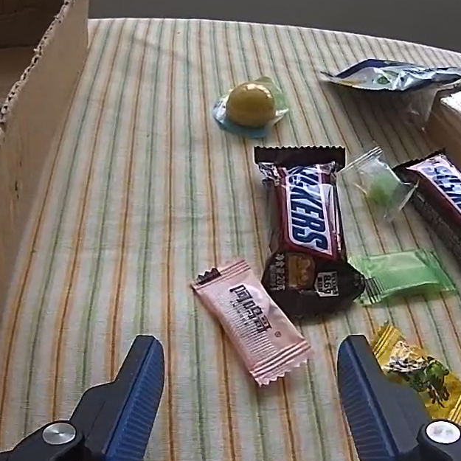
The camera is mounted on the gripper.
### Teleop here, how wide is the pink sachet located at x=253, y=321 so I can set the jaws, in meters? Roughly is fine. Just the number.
0.02

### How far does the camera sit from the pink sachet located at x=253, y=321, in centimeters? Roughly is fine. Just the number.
15

